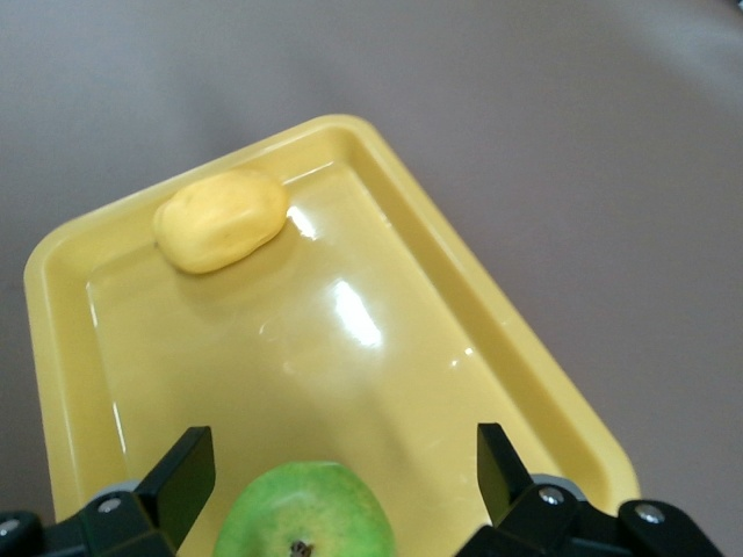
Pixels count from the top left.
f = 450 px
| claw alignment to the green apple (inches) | left by 0.7 / down by 1.4 |
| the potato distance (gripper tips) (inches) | 7.1 |
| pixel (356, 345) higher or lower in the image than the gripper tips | higher |
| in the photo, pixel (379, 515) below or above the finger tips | below |
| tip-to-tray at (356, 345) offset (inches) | right by 0.0 / up by 0.2 / forward by 4.9 |
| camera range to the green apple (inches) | 7.2 |
